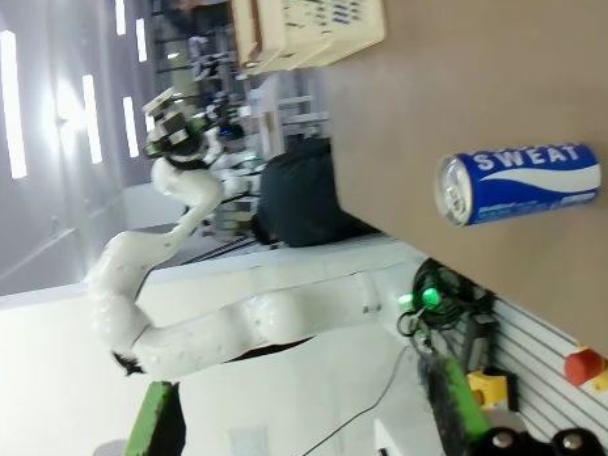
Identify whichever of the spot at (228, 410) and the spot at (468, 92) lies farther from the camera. the spot at (228, 410)
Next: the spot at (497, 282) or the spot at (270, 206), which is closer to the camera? the spot at (497, 282)
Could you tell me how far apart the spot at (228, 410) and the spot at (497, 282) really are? 1.76m
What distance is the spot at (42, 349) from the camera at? 1.85m
